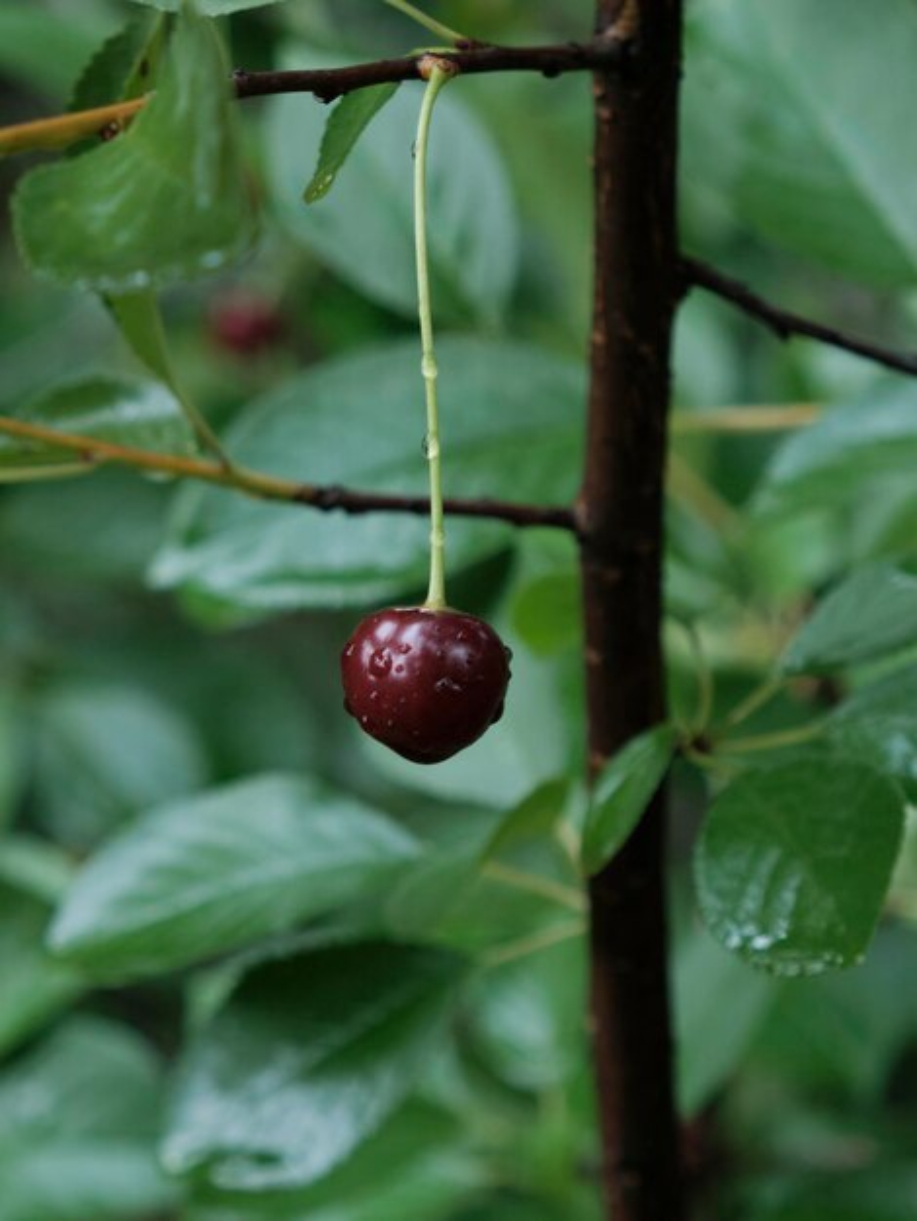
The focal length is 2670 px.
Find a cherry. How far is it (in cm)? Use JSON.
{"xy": [424, 679], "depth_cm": 30.6}
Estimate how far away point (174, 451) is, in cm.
36.1
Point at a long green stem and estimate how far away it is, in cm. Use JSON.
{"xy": [426, 326], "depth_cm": 29.5}
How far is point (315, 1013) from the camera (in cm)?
44.1
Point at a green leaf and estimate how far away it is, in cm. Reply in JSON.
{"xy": [379, 459], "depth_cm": 45.8}
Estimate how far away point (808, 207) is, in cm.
48.6
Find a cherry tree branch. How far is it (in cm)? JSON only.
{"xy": [408, 69], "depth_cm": 29.1}
